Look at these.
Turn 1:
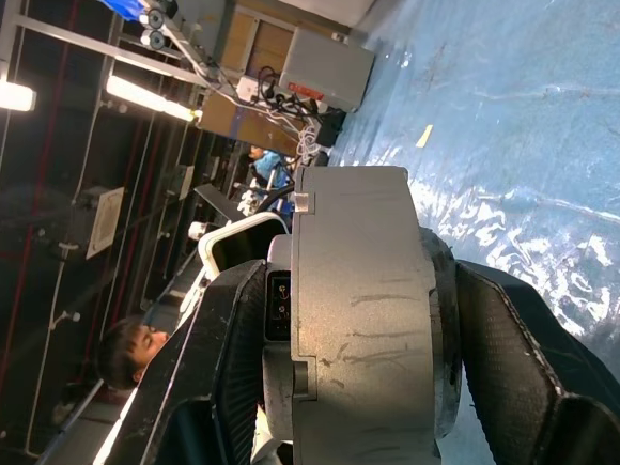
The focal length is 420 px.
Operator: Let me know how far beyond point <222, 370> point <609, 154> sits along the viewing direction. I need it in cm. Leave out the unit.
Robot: 9.9
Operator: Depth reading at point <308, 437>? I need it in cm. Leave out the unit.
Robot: 7.7
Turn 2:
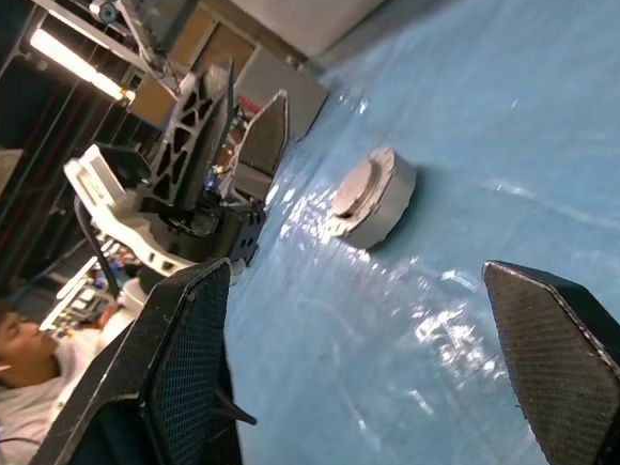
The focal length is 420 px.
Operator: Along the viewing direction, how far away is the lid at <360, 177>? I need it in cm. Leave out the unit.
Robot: 37.8
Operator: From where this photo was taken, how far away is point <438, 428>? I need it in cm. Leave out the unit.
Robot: 22.2
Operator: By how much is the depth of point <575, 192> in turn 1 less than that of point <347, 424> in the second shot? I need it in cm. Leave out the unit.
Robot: 11.4
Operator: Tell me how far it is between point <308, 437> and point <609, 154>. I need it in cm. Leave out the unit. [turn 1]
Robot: 16.0
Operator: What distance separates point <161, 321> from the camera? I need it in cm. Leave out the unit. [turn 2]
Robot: 7.1
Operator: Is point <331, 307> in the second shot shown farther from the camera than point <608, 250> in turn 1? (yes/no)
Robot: Yes
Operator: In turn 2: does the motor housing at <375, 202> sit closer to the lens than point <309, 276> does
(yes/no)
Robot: Yes
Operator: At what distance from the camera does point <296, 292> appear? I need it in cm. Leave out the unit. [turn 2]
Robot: 49.3
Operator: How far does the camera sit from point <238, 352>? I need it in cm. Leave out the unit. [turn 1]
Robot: 7.1
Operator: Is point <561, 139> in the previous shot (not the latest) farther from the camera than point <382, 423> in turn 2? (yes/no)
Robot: No
